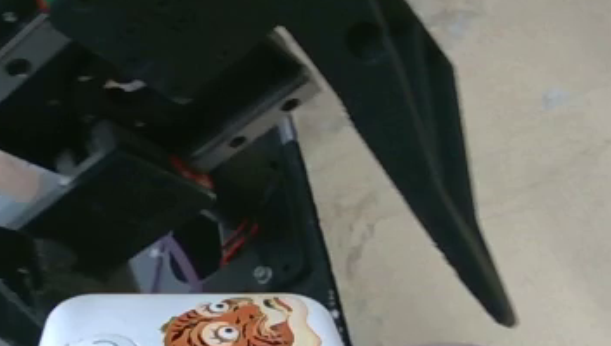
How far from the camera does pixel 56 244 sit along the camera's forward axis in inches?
8.70

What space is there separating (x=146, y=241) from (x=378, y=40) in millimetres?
108

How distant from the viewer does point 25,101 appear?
18.4 cm

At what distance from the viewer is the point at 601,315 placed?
0.405 metres

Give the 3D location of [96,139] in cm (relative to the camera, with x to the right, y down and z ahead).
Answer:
(-5.8, -0.9, 20.4)

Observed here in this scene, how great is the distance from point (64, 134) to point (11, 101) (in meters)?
0.023

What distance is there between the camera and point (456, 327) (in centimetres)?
45.4

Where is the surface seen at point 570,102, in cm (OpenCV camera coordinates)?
(15.7, -4.2, 47.5)

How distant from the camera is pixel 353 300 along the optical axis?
512 millimetres

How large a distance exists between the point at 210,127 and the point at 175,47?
0.051 meters

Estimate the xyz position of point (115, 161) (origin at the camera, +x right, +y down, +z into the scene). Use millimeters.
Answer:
(-53, -3, 204)

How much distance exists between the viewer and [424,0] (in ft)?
1.966

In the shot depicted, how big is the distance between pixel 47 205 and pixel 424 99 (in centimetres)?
10.9

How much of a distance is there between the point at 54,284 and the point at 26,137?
44 millimetres

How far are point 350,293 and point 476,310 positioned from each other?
0.095m

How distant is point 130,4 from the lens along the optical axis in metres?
0.159

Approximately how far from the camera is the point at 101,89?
0.633 ft

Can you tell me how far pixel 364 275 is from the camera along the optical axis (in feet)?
1.689
